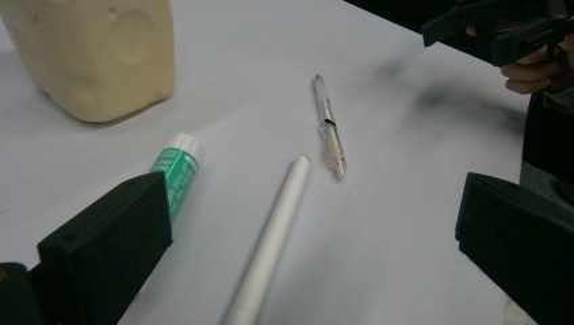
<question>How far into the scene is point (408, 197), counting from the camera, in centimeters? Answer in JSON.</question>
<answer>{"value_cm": 23.5}</answer>
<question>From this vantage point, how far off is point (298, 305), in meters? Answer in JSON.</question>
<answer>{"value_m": 0.160}</answer>
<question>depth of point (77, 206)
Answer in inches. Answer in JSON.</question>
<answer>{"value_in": 6.7}</answer>
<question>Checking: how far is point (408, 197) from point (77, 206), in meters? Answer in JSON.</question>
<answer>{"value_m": 0.229}</answer>
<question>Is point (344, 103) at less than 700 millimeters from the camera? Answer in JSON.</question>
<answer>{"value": true}</answer>
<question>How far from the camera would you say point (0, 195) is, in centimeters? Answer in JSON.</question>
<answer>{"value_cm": 16.6}</answer>
